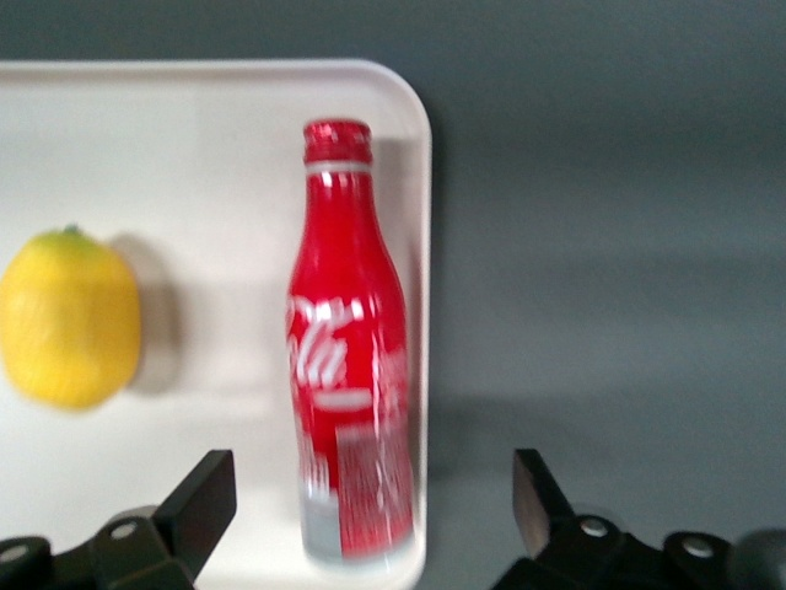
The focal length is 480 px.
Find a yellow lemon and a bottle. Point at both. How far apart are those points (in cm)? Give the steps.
Yellow lemon: pixel (69, 295), depth ≈ 19.7 cm
Bottle: pixel (345, 298), depth ≈ 18.9 cm
Difference across the image ≈ 11.7 cm
Depth difference = 19.7 - 18.9 = 0.8 cm
Straight-line distance = √(difference across the image² + depth difference²) = √(11.7² + 0.8²) = 11.7 cm
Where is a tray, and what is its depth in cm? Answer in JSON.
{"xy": [173, 159], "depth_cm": 23.3}
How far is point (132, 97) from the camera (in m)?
0.230
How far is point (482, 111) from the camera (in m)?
0.226
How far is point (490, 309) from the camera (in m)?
0.238
